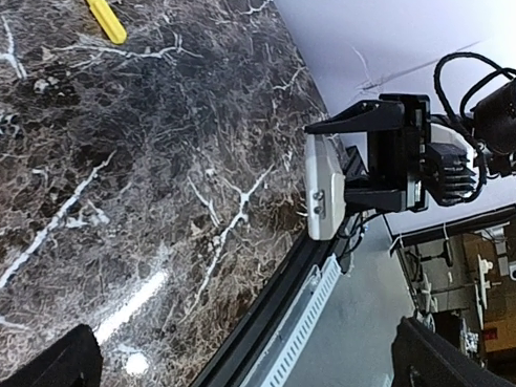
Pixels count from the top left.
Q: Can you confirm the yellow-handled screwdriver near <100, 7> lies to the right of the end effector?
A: Nope.
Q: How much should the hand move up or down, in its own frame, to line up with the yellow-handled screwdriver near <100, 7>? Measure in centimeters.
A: Up: 9.2 cm.
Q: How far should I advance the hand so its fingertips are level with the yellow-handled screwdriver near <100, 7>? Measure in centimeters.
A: 33.0 cm.
